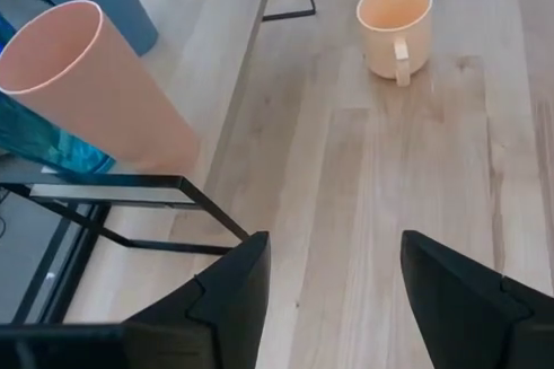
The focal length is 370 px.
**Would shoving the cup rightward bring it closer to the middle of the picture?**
no

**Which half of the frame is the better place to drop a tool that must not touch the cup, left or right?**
left

